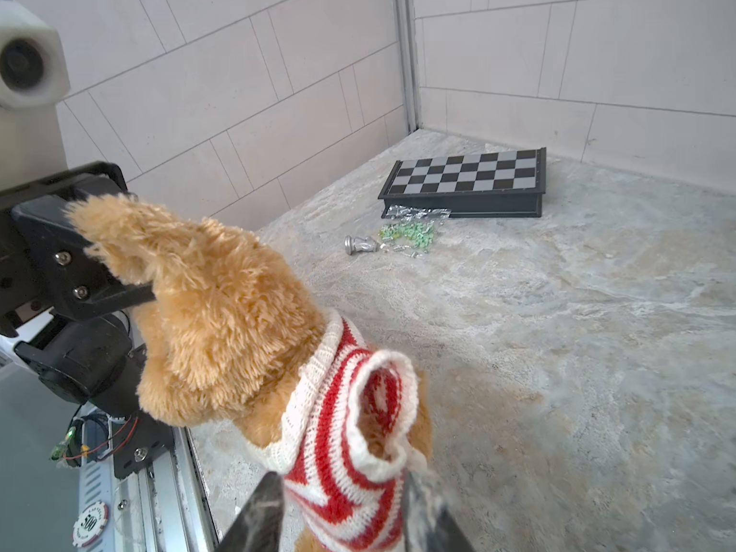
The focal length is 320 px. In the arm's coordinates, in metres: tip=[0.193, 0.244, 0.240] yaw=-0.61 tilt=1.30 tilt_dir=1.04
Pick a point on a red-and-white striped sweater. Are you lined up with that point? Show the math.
Red-and-white striped sweater: at (345, 485)
Going straight down, the gripper lands: below the picture
Offset right in the picture ≈ -0.004 m
Offset up in the picture ≈ 0.013 m
Picture right, in the arm's axes = (cos(yaw), sin(yaw)) = (cos(-0.61), sin(-0.61)) = (0.820, -0.573)
Picture up, in the arm's axes = (-sin(yaw), cos(yaw)) = (0.573, 0.820)
Move = offset right * picture right + offset up * picture up = -0.004 * (0.820, -0.573) + 0.013 * (0.573, 0.820) = (0.004, 0.013) m
New position = tip + move = (0.193, 0.244) + (0.004, 0.013) = (0.197, 0.257) m
Distance to move = sqrt(0.004^2 + 0.013^2) = 0.014 m
Lined up (within 0.02 m)? 0.014 < 0.02, so yes
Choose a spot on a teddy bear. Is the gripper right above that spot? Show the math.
Teddy bear: at (262, 360)
Going straight down, the gripper lands: below the picture
Offset right in the picture ≈ -0.037 m
Offset up in the picture ≈ 0.060 m
Picture right, in the arm's axes = (cos(yaw), sin(yaw)) = (cos(-0.61), sin(-0.61)) = (0.820, -0.573)
Picture up, in the arm's axes = (-sin(yaw), cos(yaw)) = (0.573, 0.820)
Move = offset right * picture right + offset up * picture up = -0.037 * (0.820, -0.573) + 0.060 * (0.573, 0.820) = (0.004, 0.070) m
New position = tip + move = (0.193, 0.244) + (0.004, 0.070) = (0.197, 0.314) m
Distance to move = sqrt(0.004^2 + 0.070^2) = 0.070 m
Lined up (within 0.02 m)? 0.070 >= 0.02, so no
